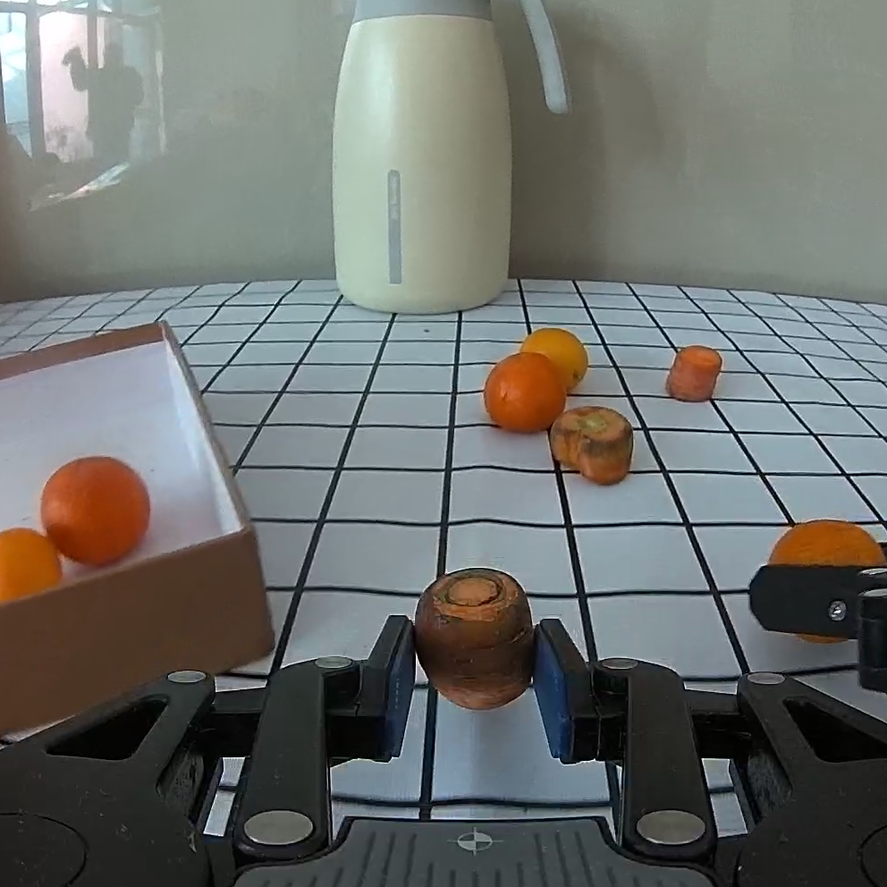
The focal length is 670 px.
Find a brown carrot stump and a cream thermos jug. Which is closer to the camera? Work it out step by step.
Brown carrot stump: at (473, 616), depth ≈ 13.3 cm
Cream thermos jug: at (423, 104), depth ≈ 39.6 cm
Comparison: 13.3 < 39.6
Answer: brown carrot stump
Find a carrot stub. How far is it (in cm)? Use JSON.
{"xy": [696, 367], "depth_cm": 34.3}
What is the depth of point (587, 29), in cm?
47.8
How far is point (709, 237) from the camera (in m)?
0.57
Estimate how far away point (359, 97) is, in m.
0.40
